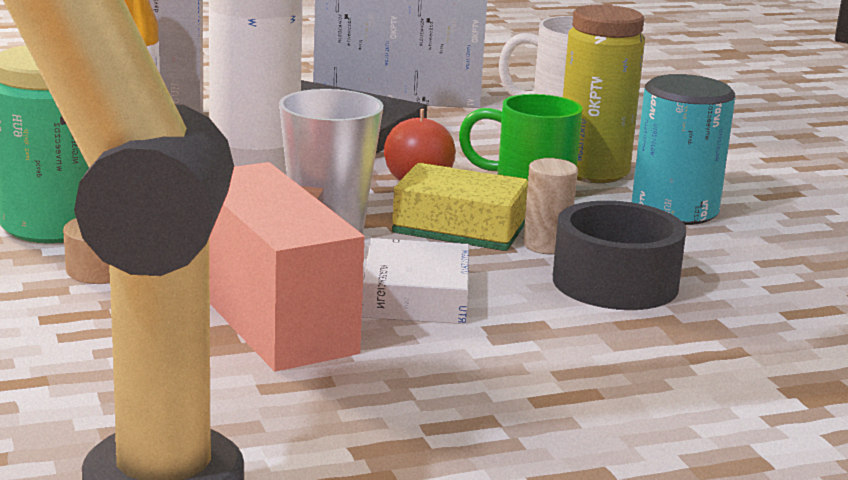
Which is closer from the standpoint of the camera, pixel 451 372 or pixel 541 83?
pixel 451 372

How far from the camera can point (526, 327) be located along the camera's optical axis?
3.267ft

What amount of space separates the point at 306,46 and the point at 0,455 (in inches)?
35.84

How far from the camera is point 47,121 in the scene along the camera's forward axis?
1.05m

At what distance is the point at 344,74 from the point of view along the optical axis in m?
1.45

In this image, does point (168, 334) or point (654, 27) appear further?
point (654, 27)

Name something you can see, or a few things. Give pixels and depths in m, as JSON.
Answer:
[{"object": "cylinder", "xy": [547, 201], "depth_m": 1.100}, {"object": "can", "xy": [683, 146], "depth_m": 1.160}]

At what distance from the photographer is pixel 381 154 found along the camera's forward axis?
4.313ft

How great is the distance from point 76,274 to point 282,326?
0.20 m

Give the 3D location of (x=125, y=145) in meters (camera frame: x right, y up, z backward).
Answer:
(-0.135, 0.043, -0.654)

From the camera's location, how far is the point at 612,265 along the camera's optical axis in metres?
1.02

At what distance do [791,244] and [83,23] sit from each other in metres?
0.69

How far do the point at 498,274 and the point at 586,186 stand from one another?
218 mm

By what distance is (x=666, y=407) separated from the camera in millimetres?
900

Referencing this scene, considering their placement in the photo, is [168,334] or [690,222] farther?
[690,222]

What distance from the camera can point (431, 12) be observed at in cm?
142.2

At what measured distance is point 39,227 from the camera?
1076 millimetres

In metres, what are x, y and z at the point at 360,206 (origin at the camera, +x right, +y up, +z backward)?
(-0.049, 0.026, -1.110)
